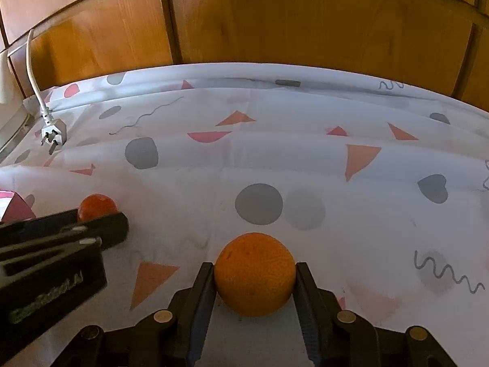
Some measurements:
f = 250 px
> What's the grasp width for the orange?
3.7 cm
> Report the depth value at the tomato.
13.7 cm
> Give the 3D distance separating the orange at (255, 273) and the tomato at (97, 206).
11.1 cm
